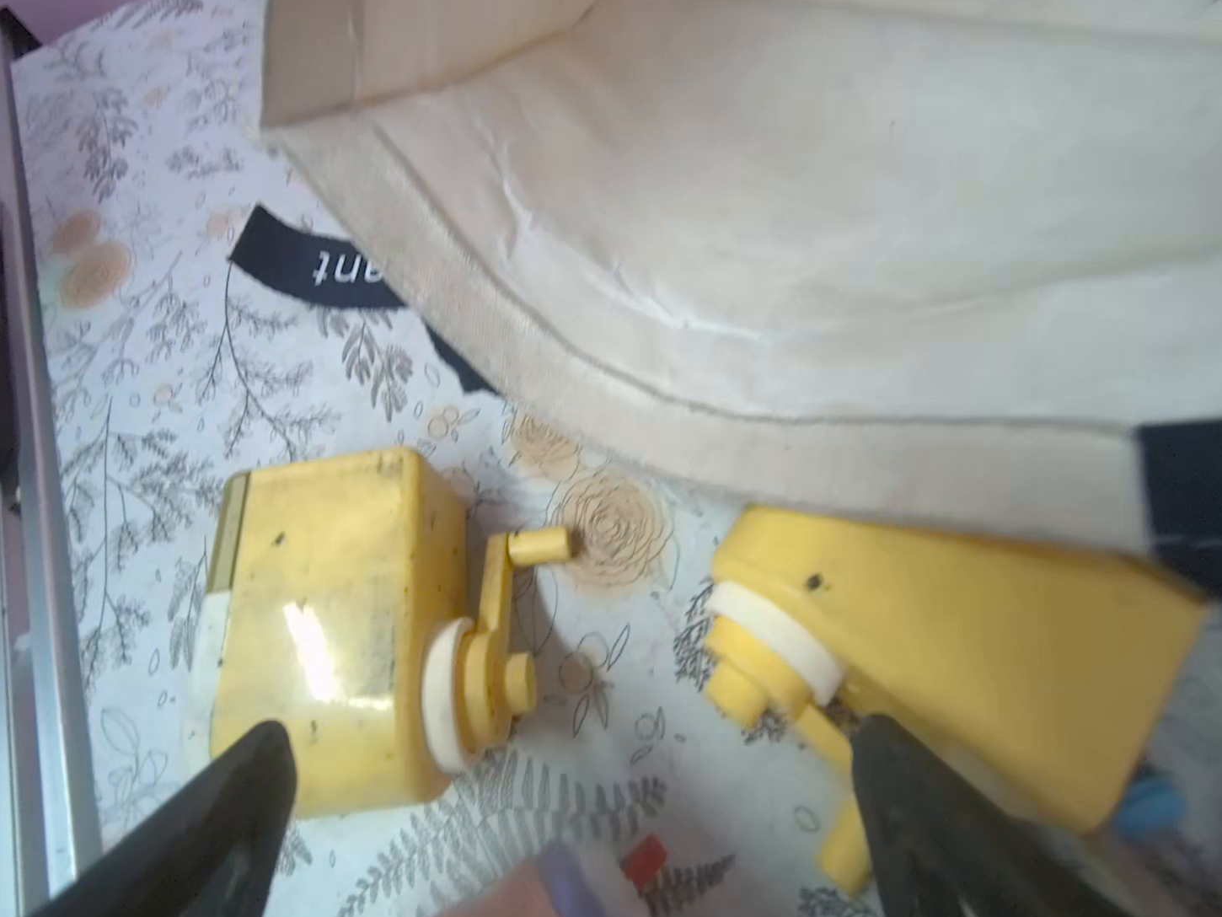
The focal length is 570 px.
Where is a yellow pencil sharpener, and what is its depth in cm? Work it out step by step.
Position in the image: (340, 645)
Opposite edges: (205, 599), (534, 674)
Apparent span = √((534 − 205)² + (674 − 599)²) = 337 px
Real span ≈ 9.1 cm
Distance from the camera = focal length × real span / apparent span = 570 × 9.1 / 337 = 15.4 cm
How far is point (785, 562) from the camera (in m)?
0.133
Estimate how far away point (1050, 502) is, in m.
0.107
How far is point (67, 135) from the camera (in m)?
0.350
